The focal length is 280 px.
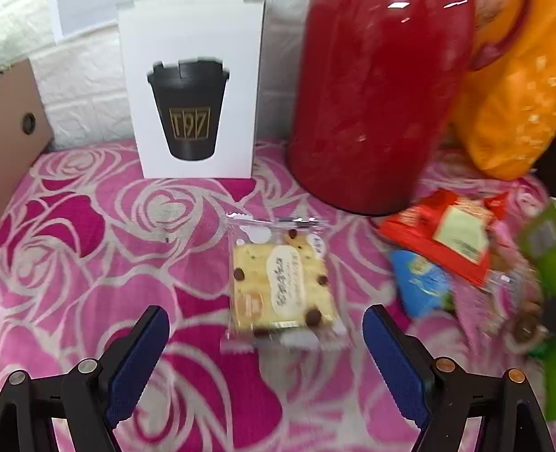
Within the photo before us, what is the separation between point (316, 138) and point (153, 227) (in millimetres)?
138

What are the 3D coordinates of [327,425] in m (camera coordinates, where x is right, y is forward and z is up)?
(0.028, 0.123, -0.108)

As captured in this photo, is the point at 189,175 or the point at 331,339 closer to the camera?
the point at 331,339

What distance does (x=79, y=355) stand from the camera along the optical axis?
0.124 meters

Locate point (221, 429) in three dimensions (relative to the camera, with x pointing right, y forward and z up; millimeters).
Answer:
(-28, 117, -107)

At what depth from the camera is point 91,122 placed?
0.265m

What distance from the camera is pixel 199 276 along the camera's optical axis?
0.165 metres

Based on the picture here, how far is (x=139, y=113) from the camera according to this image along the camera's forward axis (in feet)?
0.576

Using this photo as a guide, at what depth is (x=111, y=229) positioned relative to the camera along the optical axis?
0.589 feet

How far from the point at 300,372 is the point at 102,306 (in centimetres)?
12.6

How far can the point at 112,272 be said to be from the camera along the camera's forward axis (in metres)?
0.159

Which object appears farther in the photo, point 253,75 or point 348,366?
point 253,75

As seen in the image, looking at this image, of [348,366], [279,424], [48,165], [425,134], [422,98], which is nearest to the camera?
[279,424]

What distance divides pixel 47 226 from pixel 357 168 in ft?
0.843

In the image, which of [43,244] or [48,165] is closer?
[43,244]

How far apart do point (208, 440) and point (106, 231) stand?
0.157 metres

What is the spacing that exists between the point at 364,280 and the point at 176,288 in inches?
4.82

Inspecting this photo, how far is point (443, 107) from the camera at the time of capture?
0.178 m

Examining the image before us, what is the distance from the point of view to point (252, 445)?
0.372ft

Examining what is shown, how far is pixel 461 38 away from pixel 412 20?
0.047 metres

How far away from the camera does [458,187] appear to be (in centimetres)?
25.9

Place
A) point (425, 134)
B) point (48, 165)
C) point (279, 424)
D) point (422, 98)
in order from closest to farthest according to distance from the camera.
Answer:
1. point (279, 424)
2. point (422, 98)
3. point (425, 134)
4. point (48, 165)

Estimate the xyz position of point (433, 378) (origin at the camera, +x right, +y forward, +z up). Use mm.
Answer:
(46, 64, -44)
